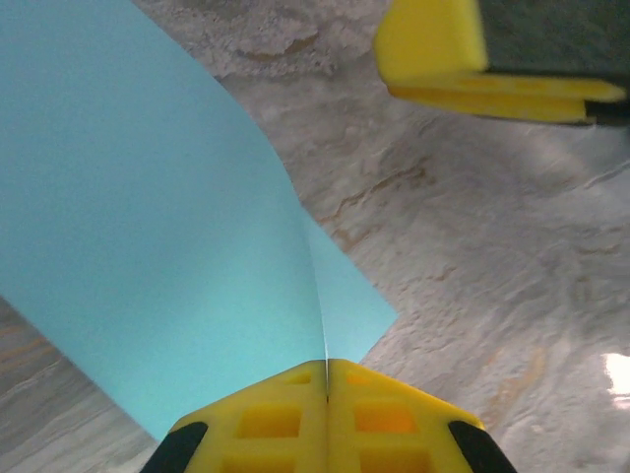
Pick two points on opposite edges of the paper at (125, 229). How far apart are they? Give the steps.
True size ≈ 10.8 cm
Opposite edges: (29, 319), (248, 116)
Size in pixels = √((248 − 29)² + (319 − 116)²) = 299 px
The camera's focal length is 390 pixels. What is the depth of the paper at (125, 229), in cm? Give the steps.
Distance from the camera = focal length × true size ÷ size in pixels = 390 × 10.8 ÷ 299 = 14.1 cm
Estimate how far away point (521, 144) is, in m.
0.207
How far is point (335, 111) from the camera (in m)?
0.174
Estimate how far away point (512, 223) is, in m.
0.199
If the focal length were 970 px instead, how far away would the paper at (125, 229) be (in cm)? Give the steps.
Distance from the camera = focal length × true size ÷ size in pixels = 970 × 10.8 ÷ 299 = 35.0 cm
